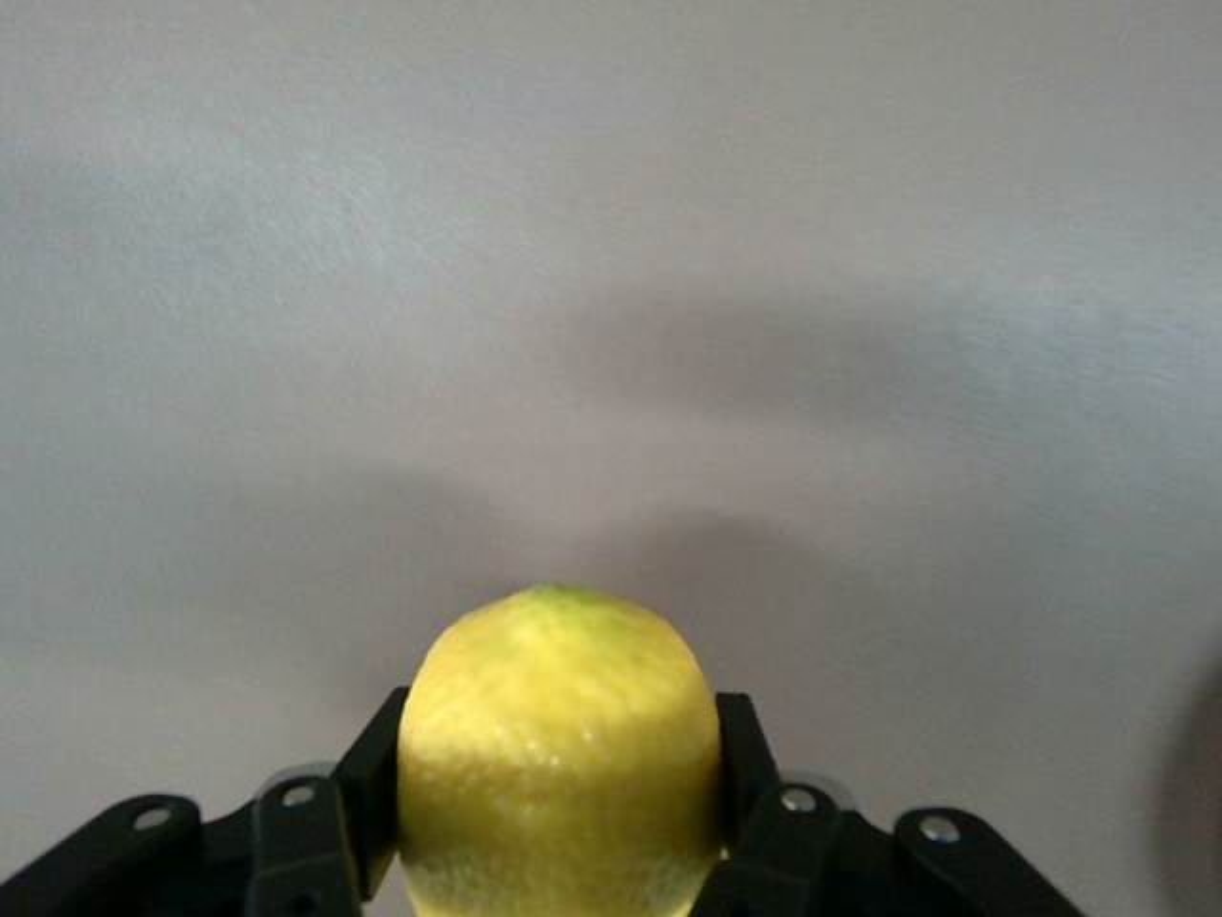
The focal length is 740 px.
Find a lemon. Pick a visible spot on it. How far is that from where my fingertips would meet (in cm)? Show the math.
Where the fingertips would meet: pixel (570, 746), depth: about 16.4 cm
Lemon: pixel (562, 746), depth: about 11.7 cm
Forward = object depth - fingertip depth = 11.7 - 16.4 = -4.7 cm
Right of the fingertips: about 0.2 cm
Down from the fingertips: about -1.8 cm
Total distance = sqrt(forward^2 + right^2 + down^2) = sqrt((-4.7)^2 + 0.2^2 + (-1.8)^2) = 5.0 cm
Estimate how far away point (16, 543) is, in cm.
22.2
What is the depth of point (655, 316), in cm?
20.5
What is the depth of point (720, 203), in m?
0.198
